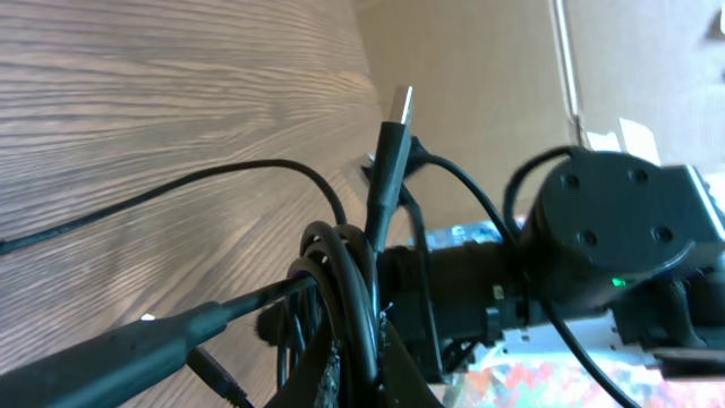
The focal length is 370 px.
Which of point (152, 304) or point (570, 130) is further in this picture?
point (570, 130)

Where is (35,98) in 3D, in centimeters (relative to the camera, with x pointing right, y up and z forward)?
(-19.5, 6.4, 21.7)

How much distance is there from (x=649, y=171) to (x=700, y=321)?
0.310 feet

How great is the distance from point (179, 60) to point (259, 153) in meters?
0.12

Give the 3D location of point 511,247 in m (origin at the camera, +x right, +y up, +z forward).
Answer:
(0.084, -0.024, 0.208)

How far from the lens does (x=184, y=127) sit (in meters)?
0.32

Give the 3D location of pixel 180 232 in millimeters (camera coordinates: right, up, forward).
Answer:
(-148, -23, 296)

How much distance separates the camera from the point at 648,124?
0.81 meters

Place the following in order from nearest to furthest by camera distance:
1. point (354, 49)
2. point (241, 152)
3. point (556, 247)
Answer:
point (556, 247), point (241, 152), point (354, 49)

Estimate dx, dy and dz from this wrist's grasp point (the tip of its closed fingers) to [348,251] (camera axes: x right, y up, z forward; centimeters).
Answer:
(-0.3, 2.1, 0.2)

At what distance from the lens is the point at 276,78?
486mm

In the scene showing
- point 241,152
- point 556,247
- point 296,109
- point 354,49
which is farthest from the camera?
point 354,49

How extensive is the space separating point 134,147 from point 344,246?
245 millimetres

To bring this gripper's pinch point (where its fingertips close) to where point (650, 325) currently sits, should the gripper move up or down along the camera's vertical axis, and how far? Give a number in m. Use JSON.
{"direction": "down", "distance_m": 0.032}

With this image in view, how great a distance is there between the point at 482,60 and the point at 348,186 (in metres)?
0.48

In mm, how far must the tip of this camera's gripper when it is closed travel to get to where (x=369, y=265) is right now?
18

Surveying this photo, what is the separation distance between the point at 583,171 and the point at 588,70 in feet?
2.67

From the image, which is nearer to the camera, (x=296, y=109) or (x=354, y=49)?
(x=296, y=109)

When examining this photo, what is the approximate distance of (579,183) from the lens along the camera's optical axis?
157 mm

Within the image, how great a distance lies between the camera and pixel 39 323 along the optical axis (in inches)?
7.79

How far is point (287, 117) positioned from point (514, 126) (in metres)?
0.61

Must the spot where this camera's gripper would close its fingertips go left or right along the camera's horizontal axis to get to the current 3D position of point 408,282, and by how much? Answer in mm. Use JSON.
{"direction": "right", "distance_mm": 25}

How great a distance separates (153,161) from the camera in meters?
0.28

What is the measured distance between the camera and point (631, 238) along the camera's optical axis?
0.467 feet

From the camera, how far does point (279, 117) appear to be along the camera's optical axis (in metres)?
0.47

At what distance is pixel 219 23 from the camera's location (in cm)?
39.5

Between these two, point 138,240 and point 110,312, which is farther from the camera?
point 138,240
